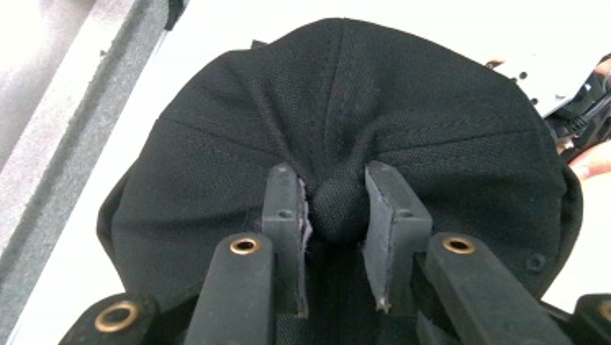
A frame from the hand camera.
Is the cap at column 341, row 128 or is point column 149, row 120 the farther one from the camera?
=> point column 149, row 120
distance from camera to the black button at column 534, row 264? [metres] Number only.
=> 0.13
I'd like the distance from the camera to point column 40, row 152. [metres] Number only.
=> 1.31
